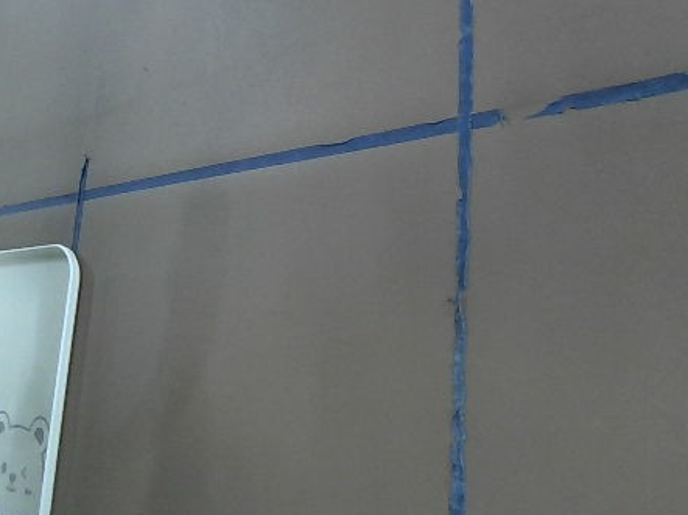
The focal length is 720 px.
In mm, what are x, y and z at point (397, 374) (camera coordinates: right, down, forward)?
(32, 71, 439)

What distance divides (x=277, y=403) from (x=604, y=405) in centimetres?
21.7

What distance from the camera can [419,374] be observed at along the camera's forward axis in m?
0.43

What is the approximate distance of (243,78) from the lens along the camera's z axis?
1.857 ft

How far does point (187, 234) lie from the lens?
574 millimetres

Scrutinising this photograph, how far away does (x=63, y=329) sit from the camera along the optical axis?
0.65 m

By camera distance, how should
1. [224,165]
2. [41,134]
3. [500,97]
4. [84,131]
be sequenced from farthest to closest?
[41,134], [84,131], [224,165], [500,97]

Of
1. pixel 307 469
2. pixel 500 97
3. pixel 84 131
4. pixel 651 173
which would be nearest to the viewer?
pixel 651 173

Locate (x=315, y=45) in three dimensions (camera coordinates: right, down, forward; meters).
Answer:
(-0.021, -0.156, 0.526)

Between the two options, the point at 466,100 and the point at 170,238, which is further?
the point at 170,238

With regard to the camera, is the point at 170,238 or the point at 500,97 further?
the point at 170,238

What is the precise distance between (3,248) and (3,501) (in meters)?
0.25

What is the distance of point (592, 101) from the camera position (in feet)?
1.29

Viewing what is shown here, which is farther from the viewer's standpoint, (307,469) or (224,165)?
(224,165)

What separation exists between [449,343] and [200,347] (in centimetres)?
21.0

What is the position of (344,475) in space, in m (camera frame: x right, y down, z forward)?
(0.000, 0.134, 0.449)

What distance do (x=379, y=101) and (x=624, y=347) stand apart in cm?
22.3

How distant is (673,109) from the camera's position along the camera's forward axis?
36.9 centimetres

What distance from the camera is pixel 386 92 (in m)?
0.48

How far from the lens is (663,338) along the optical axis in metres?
0.35

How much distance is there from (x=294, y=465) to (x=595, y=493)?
0.19 m

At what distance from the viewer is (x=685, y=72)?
0.37 meters

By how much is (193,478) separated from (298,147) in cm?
25.2
